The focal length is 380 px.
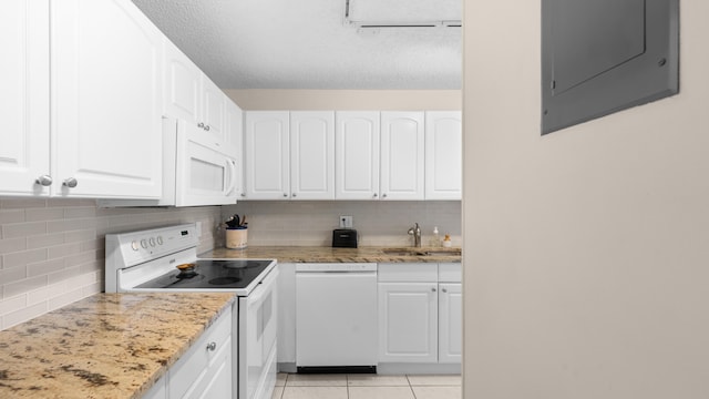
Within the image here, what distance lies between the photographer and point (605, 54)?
1.50 ft

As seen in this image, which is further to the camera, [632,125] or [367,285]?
[367,285]

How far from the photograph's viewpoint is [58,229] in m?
1.45

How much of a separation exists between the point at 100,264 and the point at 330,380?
5.72ft

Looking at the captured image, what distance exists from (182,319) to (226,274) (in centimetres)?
81

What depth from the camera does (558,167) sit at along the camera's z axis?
0.56 m

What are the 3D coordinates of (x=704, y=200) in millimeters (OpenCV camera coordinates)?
(307, 0, 330)

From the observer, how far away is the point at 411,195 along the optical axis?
3.10m

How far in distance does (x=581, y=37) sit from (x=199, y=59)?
272 cm

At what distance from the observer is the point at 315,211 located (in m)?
3.40

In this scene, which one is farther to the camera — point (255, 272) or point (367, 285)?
point (367, 285)

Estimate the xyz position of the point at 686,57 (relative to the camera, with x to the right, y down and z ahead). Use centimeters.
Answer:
(30, -13, 34)

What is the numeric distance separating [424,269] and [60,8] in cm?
244

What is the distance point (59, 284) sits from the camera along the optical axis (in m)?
1.45

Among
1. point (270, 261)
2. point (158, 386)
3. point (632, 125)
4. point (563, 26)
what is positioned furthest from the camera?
point (270, 261)

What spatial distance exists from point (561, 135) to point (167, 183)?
158 cm

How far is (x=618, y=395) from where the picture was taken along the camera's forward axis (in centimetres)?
43

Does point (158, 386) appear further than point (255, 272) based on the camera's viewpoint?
No

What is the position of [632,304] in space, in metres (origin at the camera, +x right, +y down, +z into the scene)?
(0.30, 0.11, 0.41)

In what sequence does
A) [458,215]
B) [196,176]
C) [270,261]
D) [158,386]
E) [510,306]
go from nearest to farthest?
[510,306] < [158,386] < [196,176] < [270,261] < [458,215]

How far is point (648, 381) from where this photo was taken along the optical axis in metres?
0.39

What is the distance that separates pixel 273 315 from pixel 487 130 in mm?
2062

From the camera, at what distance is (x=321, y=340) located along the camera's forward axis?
277 centimetres
